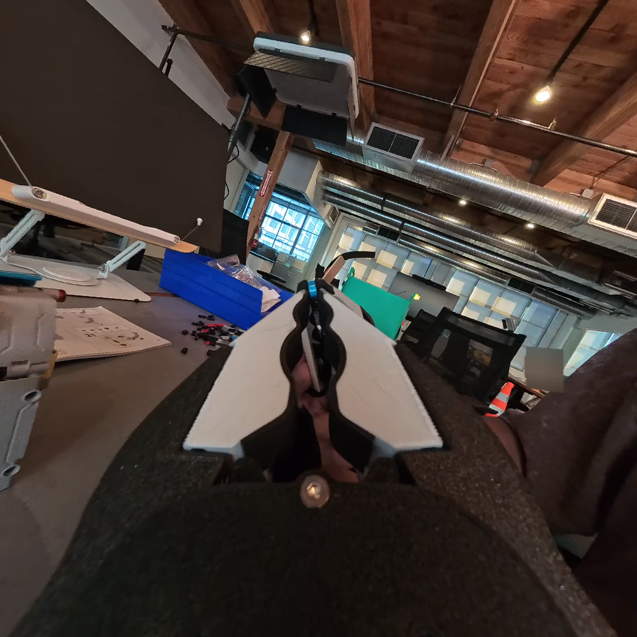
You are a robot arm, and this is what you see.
camera-to-blue plastic bin seen at (213, 286) distance (inches): 24.3
pixel (498, 563) camera depth (inches): 1.7
pixel (243, 323) depth from viewpoint (inches): 24.0
camera range to the open instruction booklet seen at (103, 332) (inches): 13.6
Distance (the grey table seen at (103, 379), the blue plastic bin seen at (213, 286)) (inches): 14.7
distance from camera to the grey table seen at (103, 379) (inches): 10.6
distance from camera to pixel (510, 95) (inches): 107.5
